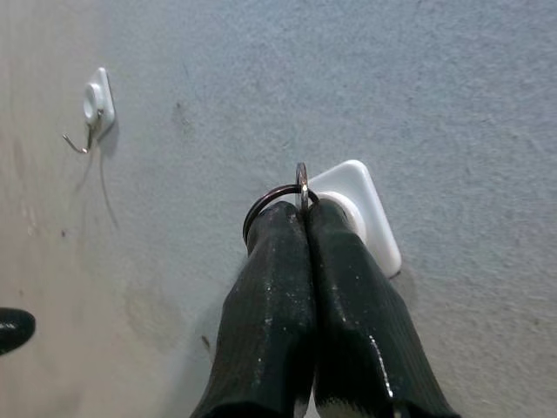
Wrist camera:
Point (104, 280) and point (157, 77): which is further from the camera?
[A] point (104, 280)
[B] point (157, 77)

A

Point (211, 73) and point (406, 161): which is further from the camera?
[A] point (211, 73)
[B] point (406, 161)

A

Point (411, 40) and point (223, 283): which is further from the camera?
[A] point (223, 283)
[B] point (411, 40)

A

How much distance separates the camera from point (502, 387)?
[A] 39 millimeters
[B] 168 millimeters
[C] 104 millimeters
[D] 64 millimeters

C

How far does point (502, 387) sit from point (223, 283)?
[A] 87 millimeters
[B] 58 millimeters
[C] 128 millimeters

C

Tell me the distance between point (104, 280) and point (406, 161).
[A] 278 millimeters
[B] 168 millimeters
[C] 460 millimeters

A

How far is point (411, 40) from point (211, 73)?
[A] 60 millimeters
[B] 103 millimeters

B

